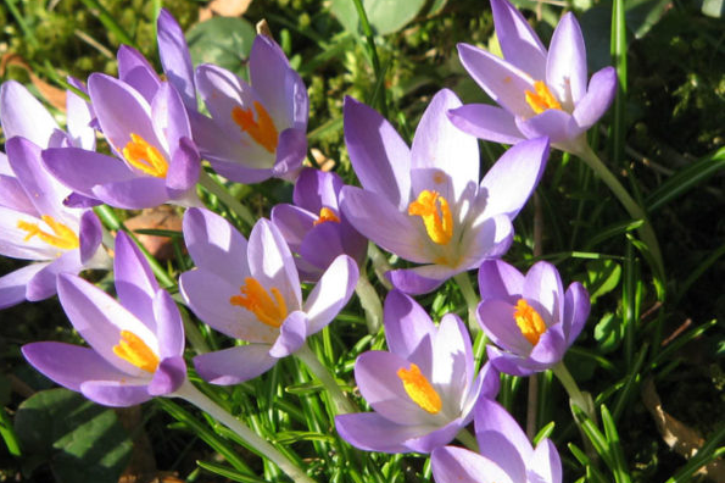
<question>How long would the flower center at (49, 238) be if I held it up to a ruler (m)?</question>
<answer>~0.016m</answer>
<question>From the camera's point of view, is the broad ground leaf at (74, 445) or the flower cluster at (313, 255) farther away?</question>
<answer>the broad ground leaf</answer>
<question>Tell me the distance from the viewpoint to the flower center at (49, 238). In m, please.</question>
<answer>~0.328m</answer>
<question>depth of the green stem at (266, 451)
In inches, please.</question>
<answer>~12.2in</answer>
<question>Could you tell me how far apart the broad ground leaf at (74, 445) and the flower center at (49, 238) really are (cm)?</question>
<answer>~6.5cm</answer>
